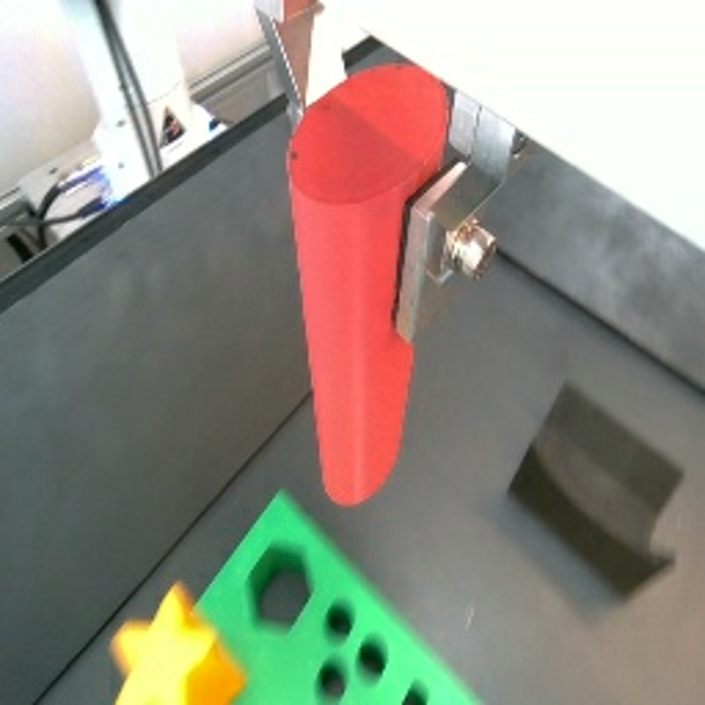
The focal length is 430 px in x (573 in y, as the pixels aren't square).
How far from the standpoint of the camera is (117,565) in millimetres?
380

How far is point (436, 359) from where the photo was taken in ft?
1.675

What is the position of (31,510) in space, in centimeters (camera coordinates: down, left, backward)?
(9.4, 25.3, -34.5)

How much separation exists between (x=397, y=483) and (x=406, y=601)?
0.087 m

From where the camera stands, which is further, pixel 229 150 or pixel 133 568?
pixel 229 150

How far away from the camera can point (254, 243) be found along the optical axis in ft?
1.466

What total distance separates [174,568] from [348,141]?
379 millimetres

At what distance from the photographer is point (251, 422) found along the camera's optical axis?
447 mm

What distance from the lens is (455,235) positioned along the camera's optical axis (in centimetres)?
11.0

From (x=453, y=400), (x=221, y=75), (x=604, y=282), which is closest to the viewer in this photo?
(x=453, y=400)

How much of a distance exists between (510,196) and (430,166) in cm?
51.5

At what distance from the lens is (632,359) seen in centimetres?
50.5

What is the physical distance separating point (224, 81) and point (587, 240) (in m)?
0.694

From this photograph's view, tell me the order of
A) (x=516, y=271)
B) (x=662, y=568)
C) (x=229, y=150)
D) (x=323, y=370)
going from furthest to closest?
(x=516, y=271) → (x=229, y=150) → (x=662, y=568) → (x=323, y=370)

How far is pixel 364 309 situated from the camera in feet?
0.450

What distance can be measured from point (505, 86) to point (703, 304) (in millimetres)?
535

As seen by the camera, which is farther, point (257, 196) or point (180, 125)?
point (180, 125)

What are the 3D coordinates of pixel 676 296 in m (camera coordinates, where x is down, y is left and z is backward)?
(-0.051, -0.376, -0.483)

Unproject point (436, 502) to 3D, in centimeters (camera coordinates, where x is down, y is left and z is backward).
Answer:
(10.9, -9.1, -42.7)

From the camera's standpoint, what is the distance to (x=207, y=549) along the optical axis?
1.343 ft

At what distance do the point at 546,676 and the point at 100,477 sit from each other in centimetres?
39.9

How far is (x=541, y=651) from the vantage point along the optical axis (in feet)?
1.193

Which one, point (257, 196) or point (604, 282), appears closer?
point (257, 196)
